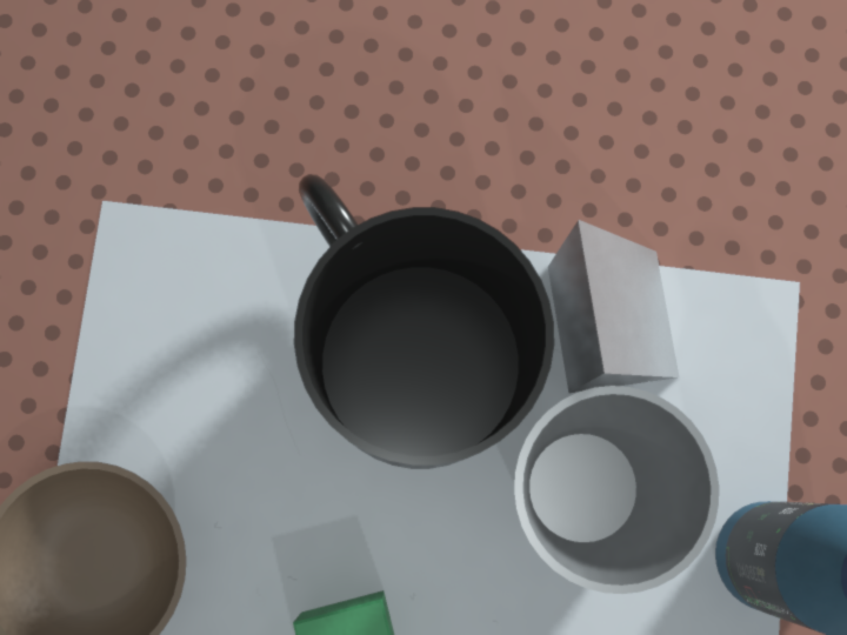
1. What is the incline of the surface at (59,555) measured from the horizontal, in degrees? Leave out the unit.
0
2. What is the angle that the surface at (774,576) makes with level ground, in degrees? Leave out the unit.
90
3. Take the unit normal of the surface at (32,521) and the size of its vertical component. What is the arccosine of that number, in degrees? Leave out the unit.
50
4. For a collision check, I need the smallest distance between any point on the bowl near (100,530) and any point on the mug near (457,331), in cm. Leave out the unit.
7
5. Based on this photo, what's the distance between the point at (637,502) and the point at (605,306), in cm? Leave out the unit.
10
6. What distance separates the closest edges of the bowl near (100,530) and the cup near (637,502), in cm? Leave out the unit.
14
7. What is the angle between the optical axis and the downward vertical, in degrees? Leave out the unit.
9
